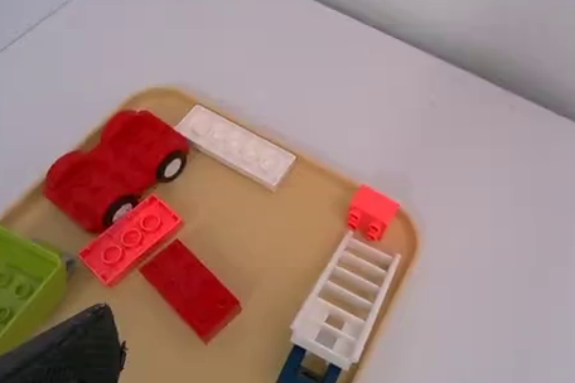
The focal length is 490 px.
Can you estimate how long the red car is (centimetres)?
9.4 centimetres
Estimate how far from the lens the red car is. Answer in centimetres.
35.4 centimetres
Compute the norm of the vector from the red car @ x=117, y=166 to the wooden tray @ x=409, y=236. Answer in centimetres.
22.1 centimetres
